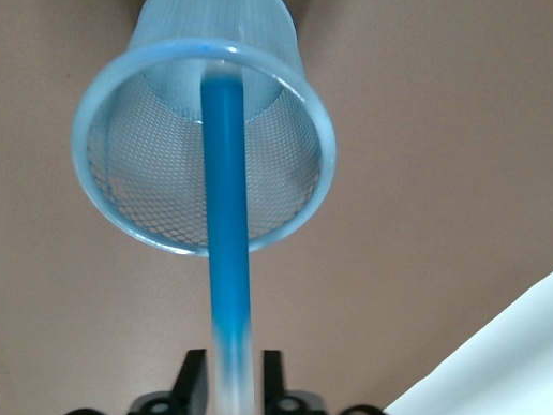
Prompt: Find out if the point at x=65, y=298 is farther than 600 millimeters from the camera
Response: No

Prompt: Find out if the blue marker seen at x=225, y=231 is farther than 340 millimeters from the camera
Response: No

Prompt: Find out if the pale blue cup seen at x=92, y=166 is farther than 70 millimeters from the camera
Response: Yes

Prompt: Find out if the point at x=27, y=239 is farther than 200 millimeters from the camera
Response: Yes

